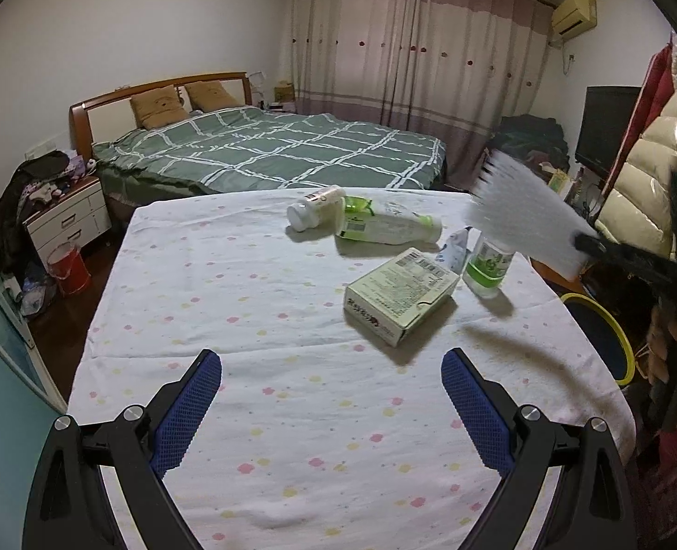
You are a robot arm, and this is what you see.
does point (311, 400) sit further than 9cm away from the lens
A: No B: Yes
B
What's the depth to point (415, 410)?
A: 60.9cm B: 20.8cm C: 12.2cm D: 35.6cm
B
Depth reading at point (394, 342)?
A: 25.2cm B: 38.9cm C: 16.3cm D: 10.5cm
A
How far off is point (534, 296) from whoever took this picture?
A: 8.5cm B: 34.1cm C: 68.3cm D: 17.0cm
B
